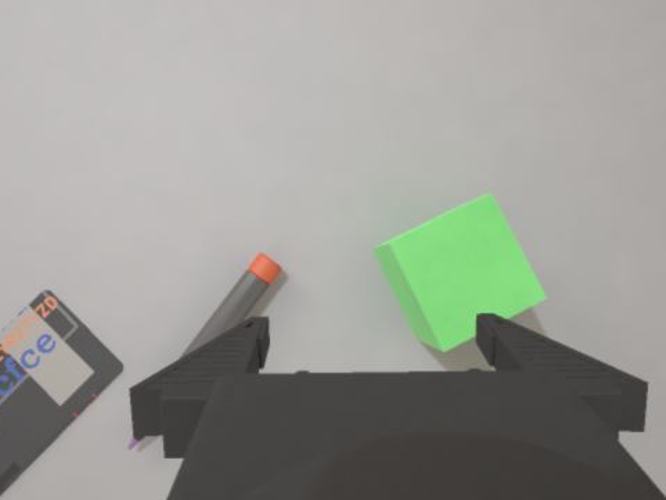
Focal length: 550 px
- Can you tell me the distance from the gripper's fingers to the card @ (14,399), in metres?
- About 0.192 m.
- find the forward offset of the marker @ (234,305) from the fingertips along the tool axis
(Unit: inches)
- About 3.6 in.
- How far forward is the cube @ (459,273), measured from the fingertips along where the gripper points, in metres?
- About 0.069 m.
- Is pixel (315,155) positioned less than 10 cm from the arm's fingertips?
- No.
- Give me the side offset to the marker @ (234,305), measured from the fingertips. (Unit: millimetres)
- 56 mm left.
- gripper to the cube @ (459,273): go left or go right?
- Right.
